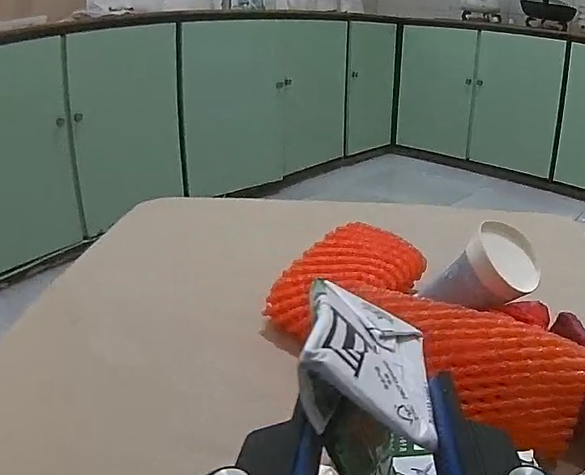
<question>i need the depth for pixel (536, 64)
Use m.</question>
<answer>The depth is 1.963 metres.</answer>
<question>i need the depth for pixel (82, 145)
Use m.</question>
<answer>The depth is 1.478 metres.</answer>
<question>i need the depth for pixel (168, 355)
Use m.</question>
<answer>The depth is 0.307 metres.</answer>
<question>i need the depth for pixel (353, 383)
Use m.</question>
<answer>The depth is 0.090 metres.</answer>
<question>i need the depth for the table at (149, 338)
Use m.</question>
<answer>The depth is 0.324 metres.</answer>
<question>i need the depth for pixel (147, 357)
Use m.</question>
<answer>The depth is 0.305 metres.</answer>
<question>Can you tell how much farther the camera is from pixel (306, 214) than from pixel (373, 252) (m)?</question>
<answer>About 0.188 metres.</answer>
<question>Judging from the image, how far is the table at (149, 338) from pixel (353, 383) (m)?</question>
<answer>0.261 metres or so.</answer>
